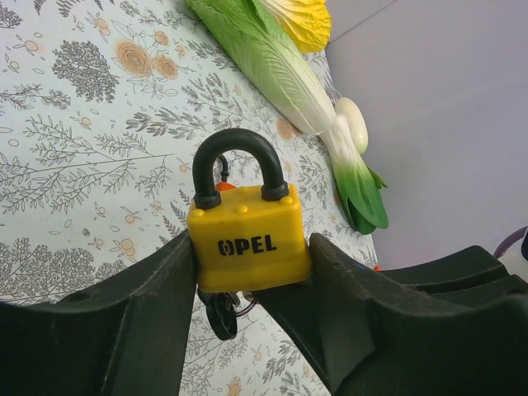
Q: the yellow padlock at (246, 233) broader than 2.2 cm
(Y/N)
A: Y
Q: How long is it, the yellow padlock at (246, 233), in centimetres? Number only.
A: 6.2
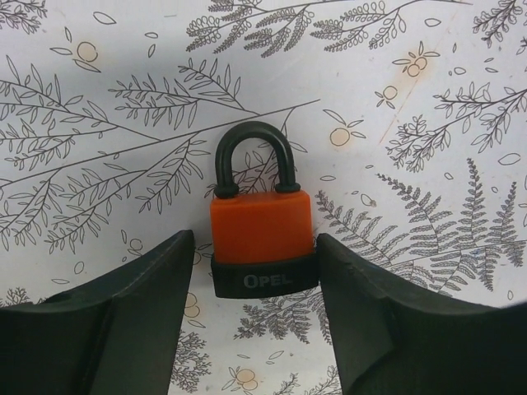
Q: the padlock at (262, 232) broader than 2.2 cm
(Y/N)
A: Y
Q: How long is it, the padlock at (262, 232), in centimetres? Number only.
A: 7.2
